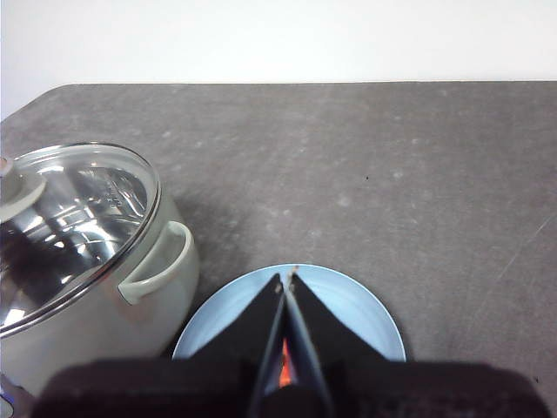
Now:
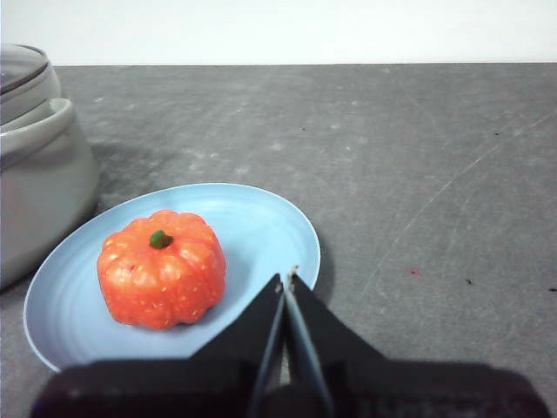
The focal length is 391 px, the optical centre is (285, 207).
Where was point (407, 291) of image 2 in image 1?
hidden
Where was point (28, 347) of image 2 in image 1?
out of view
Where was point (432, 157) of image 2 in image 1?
[498, 220]
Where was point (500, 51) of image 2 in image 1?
out of view
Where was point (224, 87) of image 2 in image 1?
[282, 117]
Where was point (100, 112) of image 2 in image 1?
[172, 153]
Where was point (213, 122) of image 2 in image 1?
[279, 167]
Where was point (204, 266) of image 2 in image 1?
hidden
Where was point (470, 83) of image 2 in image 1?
[533, 112]
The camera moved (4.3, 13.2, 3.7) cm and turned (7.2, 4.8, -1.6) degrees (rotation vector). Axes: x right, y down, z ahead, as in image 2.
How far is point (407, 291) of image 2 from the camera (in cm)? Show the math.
In image 1: hidden, so can't triangulate
Depth by eye: about 27.4 cm
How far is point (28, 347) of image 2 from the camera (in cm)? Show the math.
In image 1: out of view, so can't triangulate
Depth by eye: about 25.9 cm
